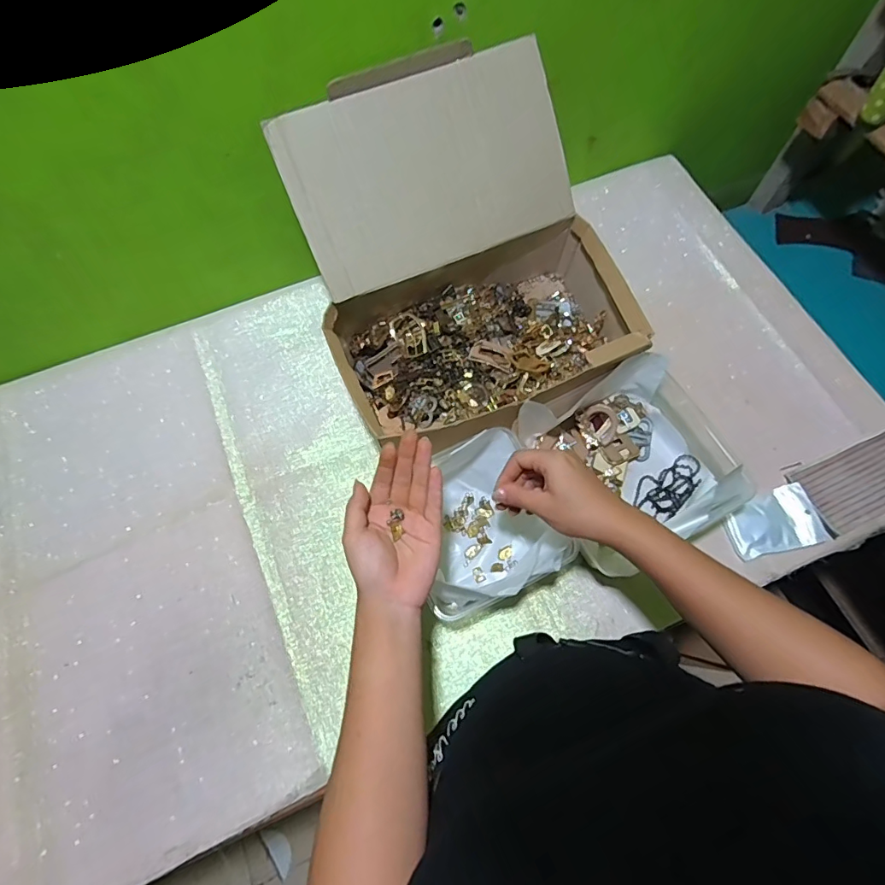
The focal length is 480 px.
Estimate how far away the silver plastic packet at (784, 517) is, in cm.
54.4
